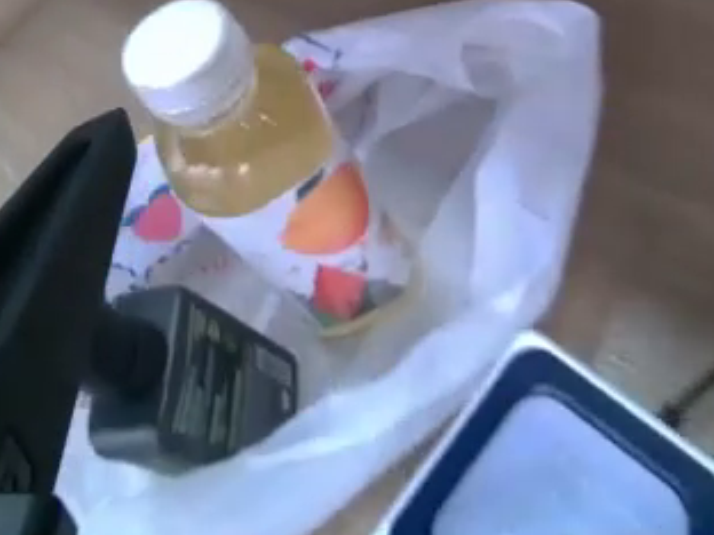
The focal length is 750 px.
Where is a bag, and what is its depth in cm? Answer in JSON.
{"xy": [518, 81], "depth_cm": 35.1}
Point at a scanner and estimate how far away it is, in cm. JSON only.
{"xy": [575, 469], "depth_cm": 23.7}
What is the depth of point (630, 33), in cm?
39.7
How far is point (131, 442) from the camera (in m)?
0.270
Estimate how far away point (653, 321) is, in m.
0.313
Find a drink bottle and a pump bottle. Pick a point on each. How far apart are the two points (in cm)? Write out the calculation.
Drink bottle: at (236, 115), depth: about 25.1 cm
Pump bottle: at (200, 378), depth: about 28.6 cm
Offset in the image plane: about 10.0 cm
Depth offset = 28.6 - 25.1 = 3.5 cm
Distance = sqrt(offset in the image plane^2 + depth offset^2) = sqrt(10.0^2 + 3.5^2) = 10.6 cm
